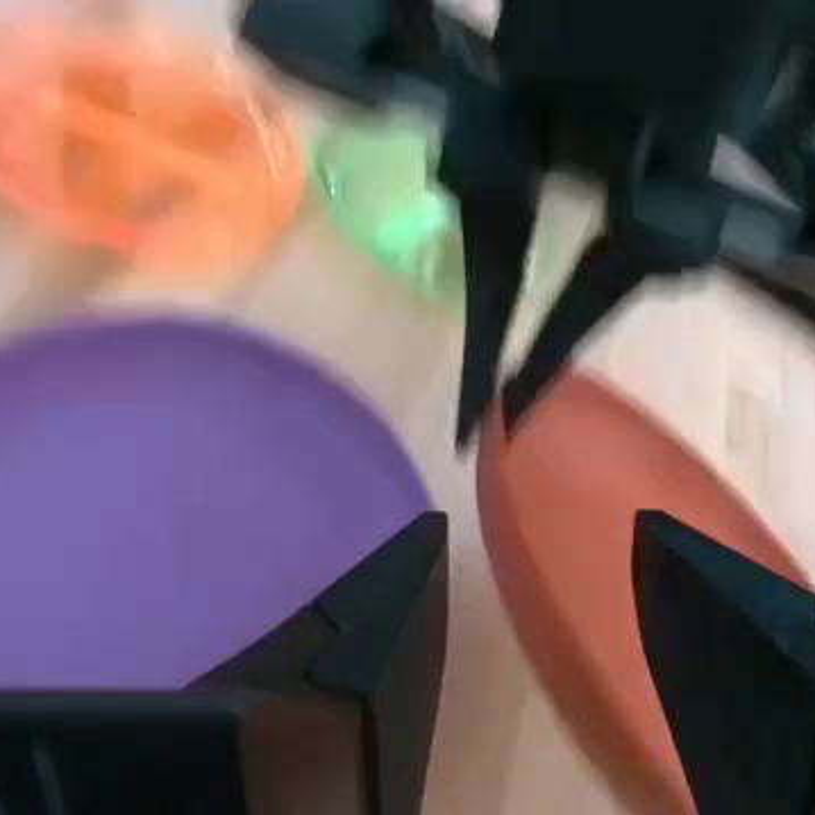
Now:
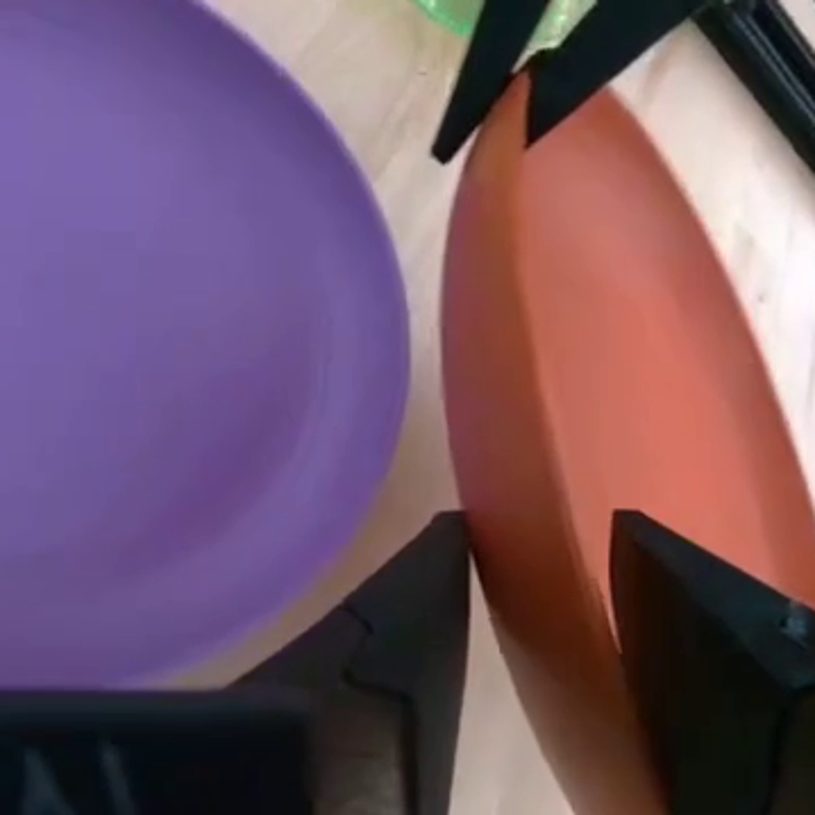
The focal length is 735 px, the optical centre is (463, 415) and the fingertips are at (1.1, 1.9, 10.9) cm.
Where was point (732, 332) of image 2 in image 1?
[718, 497]
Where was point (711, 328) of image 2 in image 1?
[699, 498]
